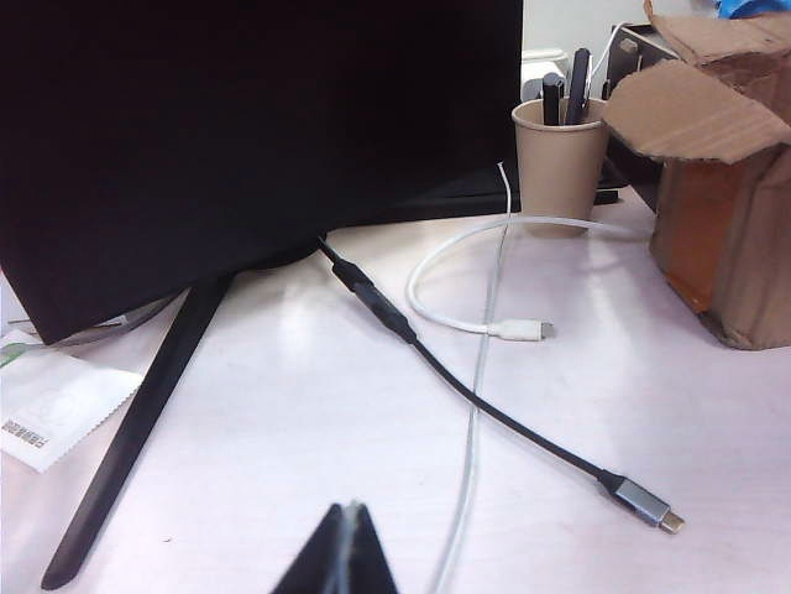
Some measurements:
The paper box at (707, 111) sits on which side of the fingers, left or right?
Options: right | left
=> right
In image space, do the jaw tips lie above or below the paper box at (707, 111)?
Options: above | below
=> below
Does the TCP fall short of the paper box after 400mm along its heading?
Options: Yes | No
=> No
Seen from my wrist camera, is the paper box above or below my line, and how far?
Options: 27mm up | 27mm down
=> 27mm up
